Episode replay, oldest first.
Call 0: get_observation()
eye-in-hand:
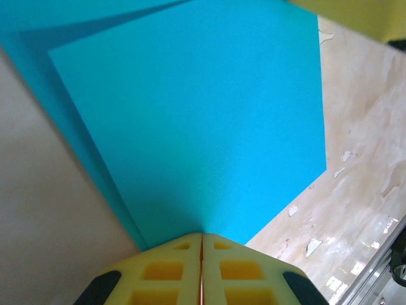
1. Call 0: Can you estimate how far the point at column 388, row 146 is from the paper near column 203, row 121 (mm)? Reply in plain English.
The paper near column 203, row 121 and the point at column 388, row 146 sit about 159 mm from each other.
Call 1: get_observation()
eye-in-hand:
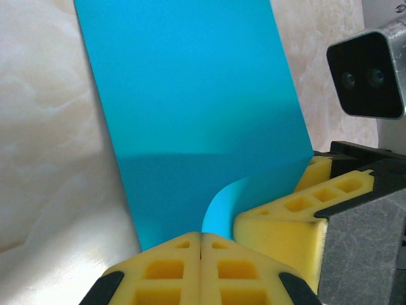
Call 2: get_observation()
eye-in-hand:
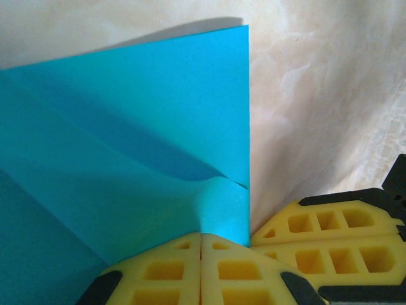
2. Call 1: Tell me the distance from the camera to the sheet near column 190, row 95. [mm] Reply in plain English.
The sheet near column 190, row 95 appears at a camera distance of 121 mm.
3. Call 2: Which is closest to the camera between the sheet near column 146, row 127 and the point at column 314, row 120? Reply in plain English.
Looking at the sheet near column 146, row 127 and the point at column 314, row 120, what sits nearer the lens is the sheet near column 146, row 127.
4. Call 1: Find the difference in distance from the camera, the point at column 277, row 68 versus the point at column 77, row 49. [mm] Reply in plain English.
The additional distance from the camera to the point at column 277, row 68, beyond the point at column 77, row 49, is 22 mm.
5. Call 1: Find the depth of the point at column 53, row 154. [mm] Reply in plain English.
The camera is separated from the point at column 53, row 154 by 101 mm.
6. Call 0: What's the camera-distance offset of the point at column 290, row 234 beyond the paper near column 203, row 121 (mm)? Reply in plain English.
From the viewpoint, the point at column 290, row 234 is farther than the paper near column 203, row 121 by approximately 52 mm.
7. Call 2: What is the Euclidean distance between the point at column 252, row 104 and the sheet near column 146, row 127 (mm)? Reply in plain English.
The straight-line distance between the point at column 252, row 104 and the sheet near column 146, row 127 is 44 mm.
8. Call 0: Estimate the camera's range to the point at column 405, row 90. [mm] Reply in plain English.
The camera sees the point at column 405, row 90 at a depth of 159 mm.
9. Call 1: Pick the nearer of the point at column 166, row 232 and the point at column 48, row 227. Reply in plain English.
Comparing the point at column 166, row 232 with the point at column 48, row 227, the nearer to the camera is the point at column 48, row 227.
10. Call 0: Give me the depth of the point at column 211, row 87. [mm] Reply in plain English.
The point at column 211, row 87 is at a depth of 77 mm.
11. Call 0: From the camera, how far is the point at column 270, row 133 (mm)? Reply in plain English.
Seen from the camera, the point at column 270, row 133 lies at a depth of 98 mm.
